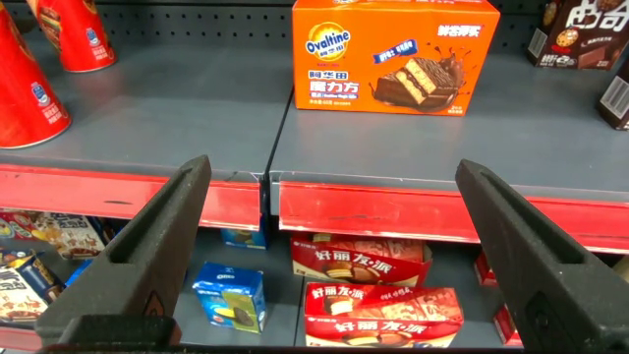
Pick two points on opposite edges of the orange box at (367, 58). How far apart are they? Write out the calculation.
Real span ≈ 16.5 cm
Edges: (294, 58), (485, 58)
Span in pixels = 485 - 294 = 191 px
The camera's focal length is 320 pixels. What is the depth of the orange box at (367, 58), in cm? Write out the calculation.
Depth = focal length · real span / span in pixels = 320 · 16.5 / 191 = 27.6 cm
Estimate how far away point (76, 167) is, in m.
0.274
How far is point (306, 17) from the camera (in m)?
0.267
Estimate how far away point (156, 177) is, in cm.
26.5
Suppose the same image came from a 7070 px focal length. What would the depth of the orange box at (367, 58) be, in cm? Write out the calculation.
Depth = focal length · real span / span in pixels = 7070 · 16.5 / 191 = 610.8 cm
